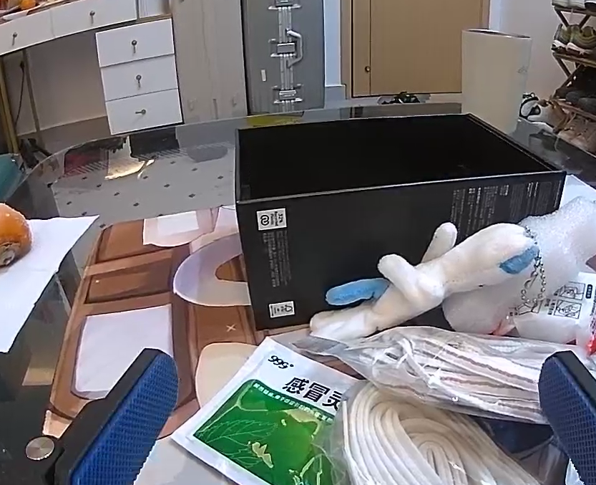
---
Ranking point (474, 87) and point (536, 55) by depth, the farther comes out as point (536, 55).
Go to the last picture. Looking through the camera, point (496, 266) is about 0.172 m away.
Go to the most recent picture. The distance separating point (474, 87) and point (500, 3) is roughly 2.437 m.
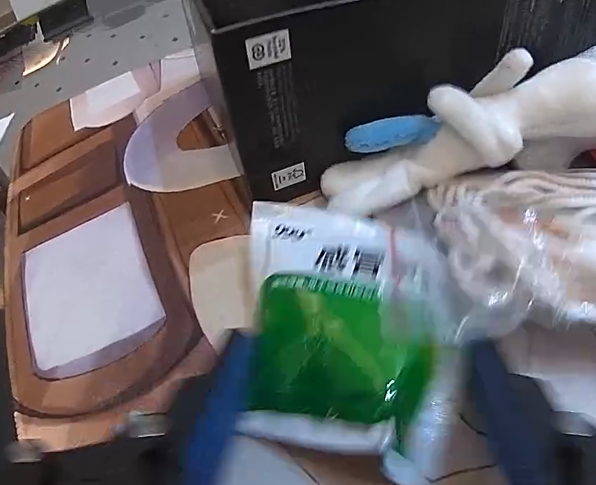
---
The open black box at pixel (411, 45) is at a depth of 0.131 m.
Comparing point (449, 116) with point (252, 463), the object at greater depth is point (449, 116).
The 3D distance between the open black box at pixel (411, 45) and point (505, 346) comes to 0.102 m.
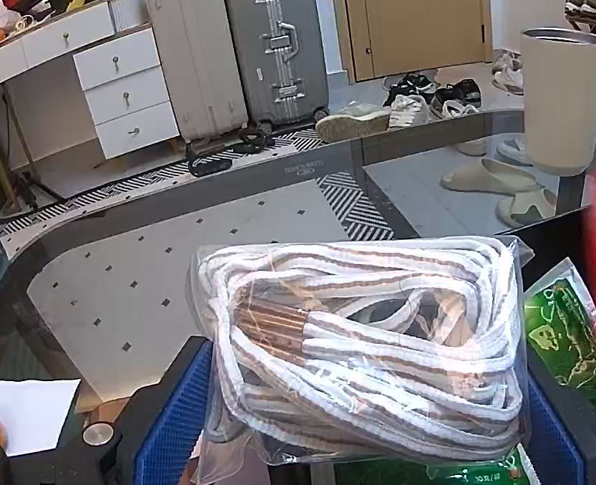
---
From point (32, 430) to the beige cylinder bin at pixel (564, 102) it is 0.474 m.
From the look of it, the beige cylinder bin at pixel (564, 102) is 0.312 m from the camera.
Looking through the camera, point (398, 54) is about 2.270 m away.
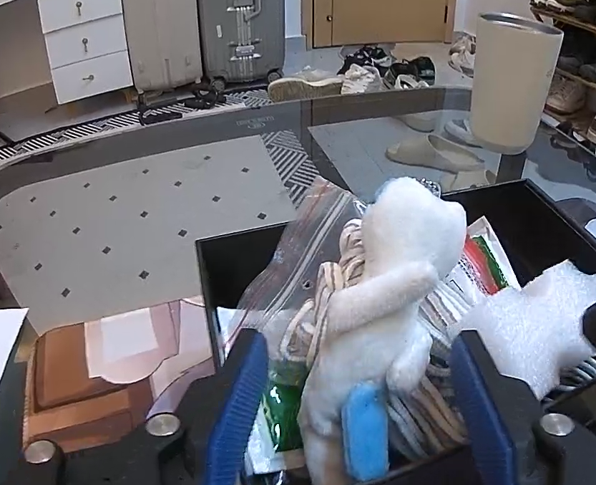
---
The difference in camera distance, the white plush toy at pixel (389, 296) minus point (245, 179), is -0.247 m.
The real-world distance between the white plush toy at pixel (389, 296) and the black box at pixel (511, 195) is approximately 0.130 m.
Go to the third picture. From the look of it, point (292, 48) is 1.648 m from the camera.
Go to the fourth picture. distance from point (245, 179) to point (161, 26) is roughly 1.505 m
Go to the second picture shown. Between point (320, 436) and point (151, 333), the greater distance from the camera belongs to point (151, 333).
